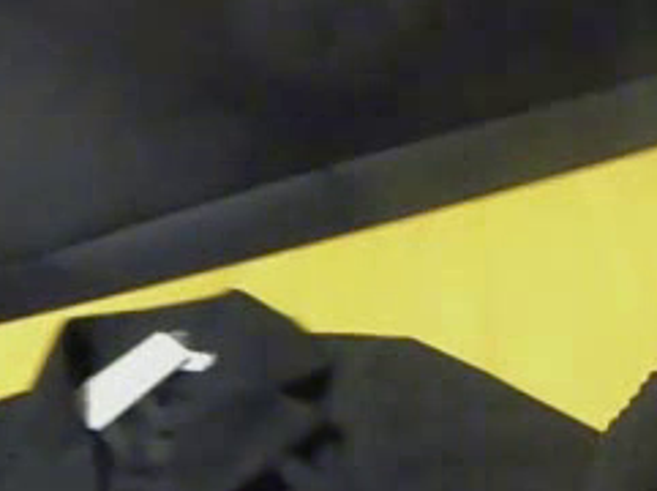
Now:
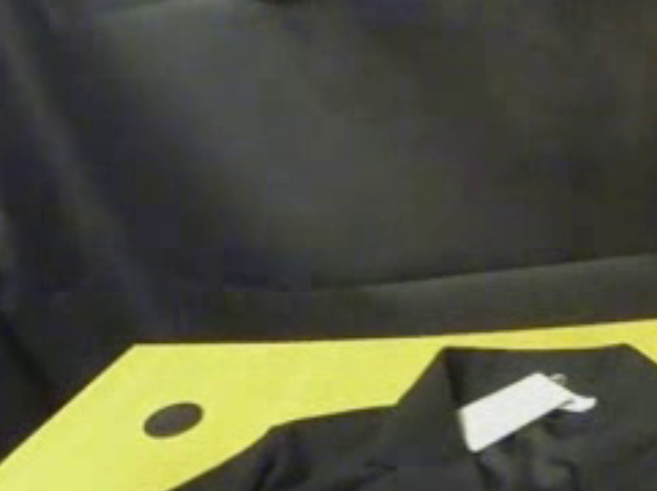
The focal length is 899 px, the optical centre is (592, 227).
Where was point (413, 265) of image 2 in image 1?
[88, 225]
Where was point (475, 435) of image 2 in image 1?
[98, 411]
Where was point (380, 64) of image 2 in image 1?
[4, 25]
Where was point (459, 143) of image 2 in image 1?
[89, 92]
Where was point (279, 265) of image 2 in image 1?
out of view
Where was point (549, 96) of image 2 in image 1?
[164, 26]
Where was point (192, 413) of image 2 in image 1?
out of view
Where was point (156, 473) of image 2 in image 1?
out of view
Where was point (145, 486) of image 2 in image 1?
out of view
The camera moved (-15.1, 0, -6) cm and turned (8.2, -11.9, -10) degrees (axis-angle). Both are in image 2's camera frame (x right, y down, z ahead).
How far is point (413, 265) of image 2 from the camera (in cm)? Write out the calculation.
In image 1: (88, 225)
Lens distortion: too large to triangulate
Depth by eye: about 95.1 cm
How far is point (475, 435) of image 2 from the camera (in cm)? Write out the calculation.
In image 1: (98, 411)
Lens distortion: too large to triangulate
Depth by eye: about 59.8 cm
